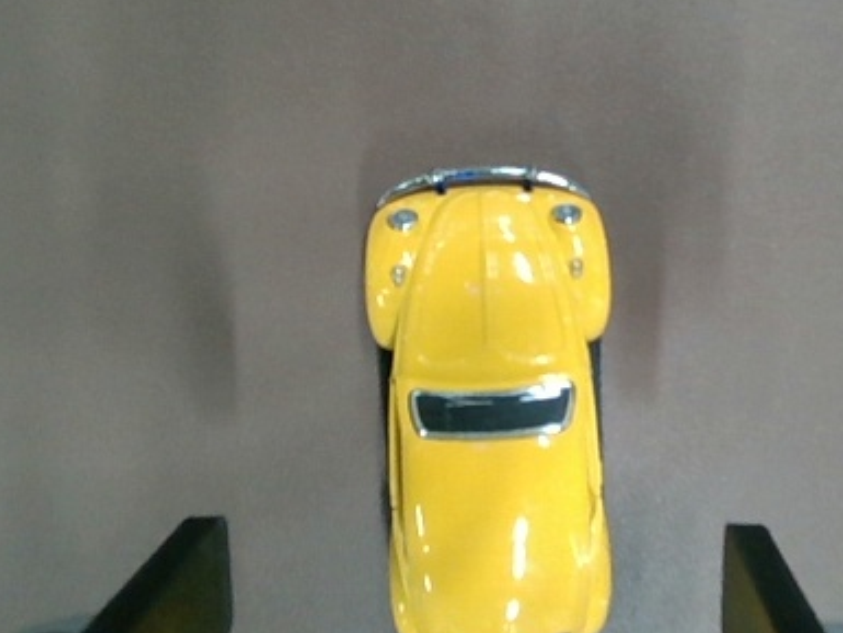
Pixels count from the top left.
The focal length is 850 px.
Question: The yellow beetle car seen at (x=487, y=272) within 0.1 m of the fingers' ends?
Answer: Yes.

